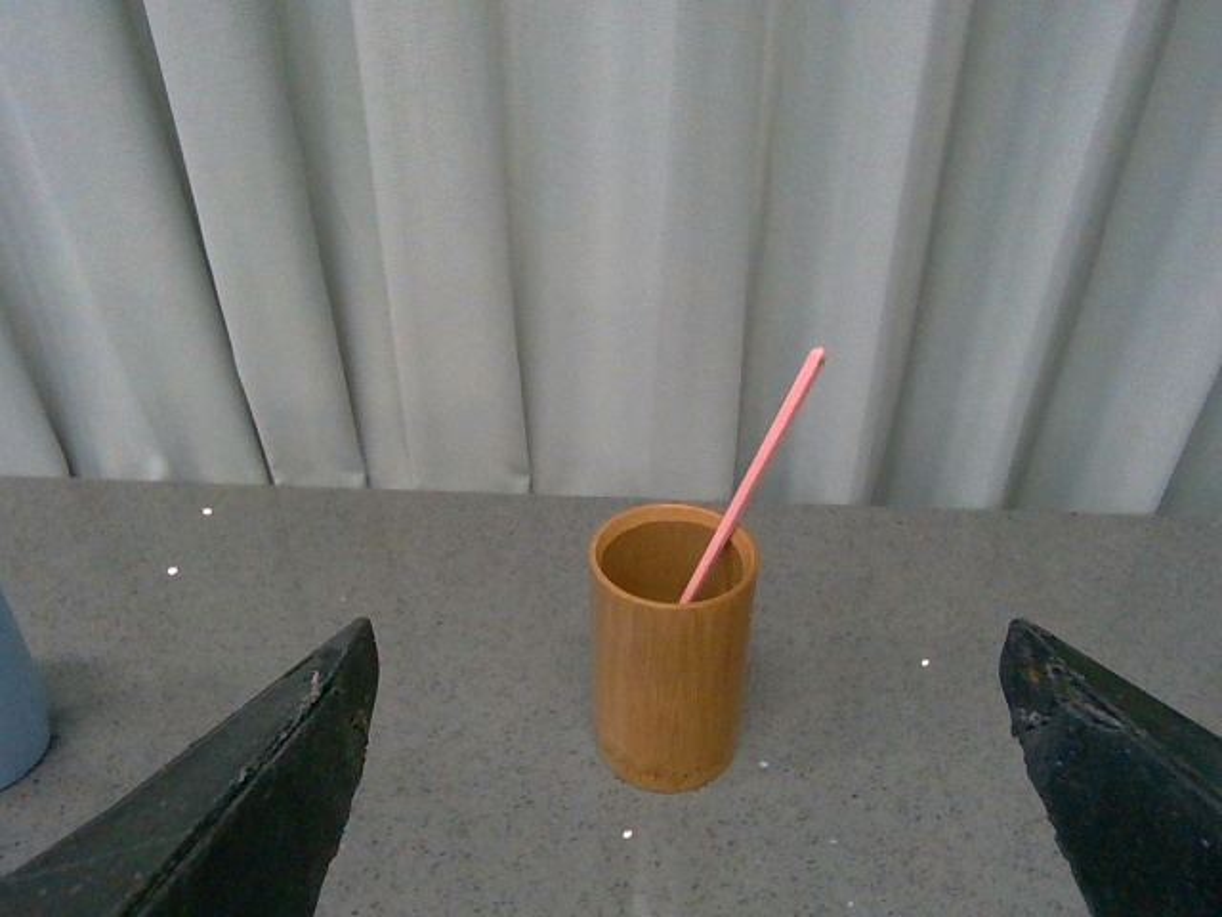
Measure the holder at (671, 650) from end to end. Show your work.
Physical size ≈ 14.8 cm
Opposite edges: (674, 505), (674, 791)
Size in the image = 791 − 505 = 286 px
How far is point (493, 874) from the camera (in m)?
0.36
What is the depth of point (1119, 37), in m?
0.46
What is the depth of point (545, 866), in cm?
36.3
